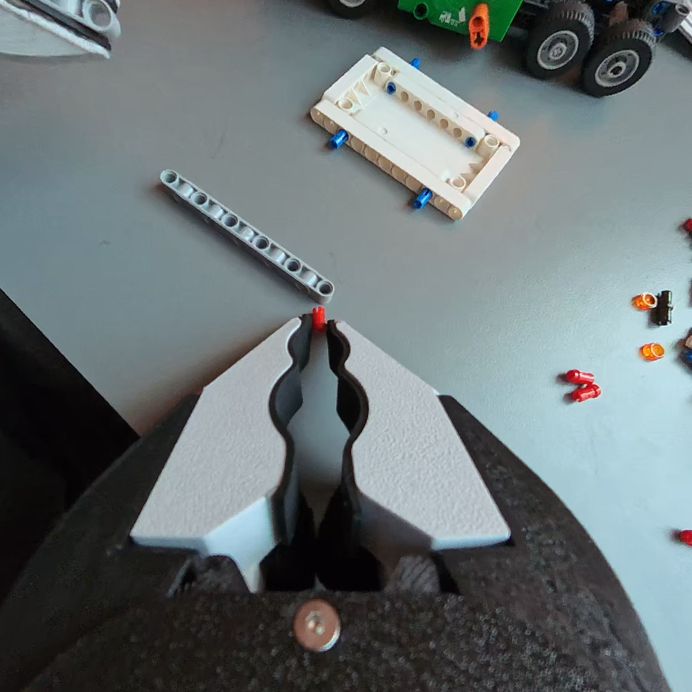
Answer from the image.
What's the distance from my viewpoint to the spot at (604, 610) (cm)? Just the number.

5.5

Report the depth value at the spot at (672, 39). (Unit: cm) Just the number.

25.3

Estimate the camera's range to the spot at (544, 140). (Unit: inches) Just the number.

8.2

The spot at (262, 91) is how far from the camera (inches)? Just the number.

7.4

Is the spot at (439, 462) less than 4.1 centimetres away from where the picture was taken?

nope

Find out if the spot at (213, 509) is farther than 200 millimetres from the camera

nope

